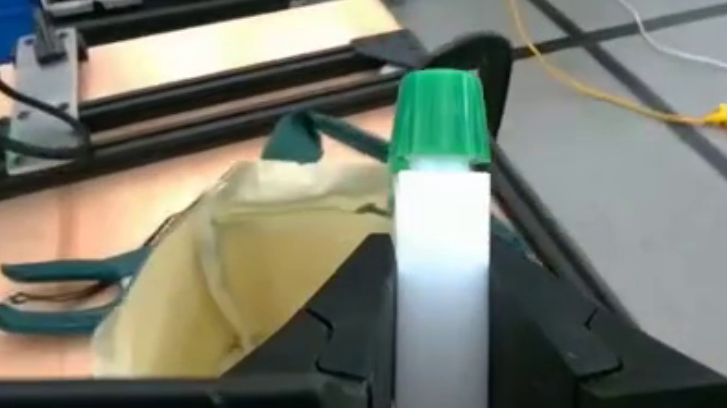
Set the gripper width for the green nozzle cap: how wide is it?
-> 15 millimeters.
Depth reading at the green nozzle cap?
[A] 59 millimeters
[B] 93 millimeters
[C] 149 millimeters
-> B
